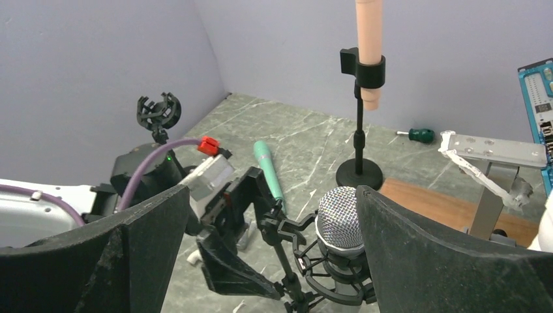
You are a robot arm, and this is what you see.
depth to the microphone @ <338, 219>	0.21 m
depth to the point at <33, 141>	0.65 m
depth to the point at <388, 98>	0.73 m
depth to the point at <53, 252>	0.06 m
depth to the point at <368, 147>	0.76 m
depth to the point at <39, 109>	0.64 m
